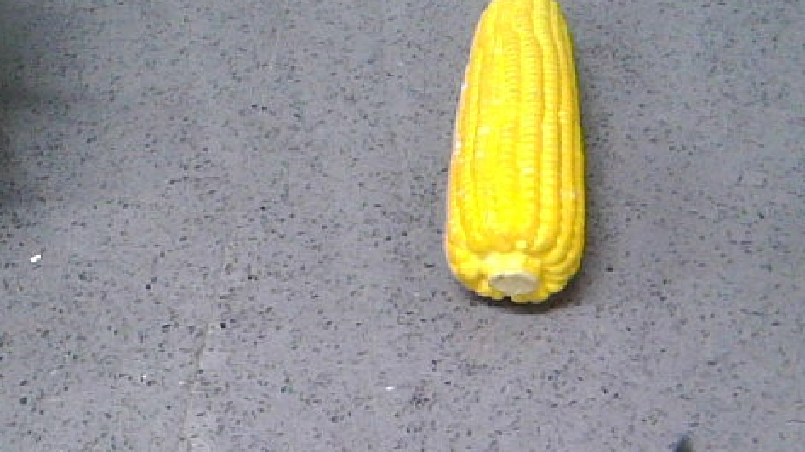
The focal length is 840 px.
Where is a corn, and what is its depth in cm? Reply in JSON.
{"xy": [519, 135], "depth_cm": 31.1}
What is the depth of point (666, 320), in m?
0.315
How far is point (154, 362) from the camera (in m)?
0.317
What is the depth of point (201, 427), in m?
0.300
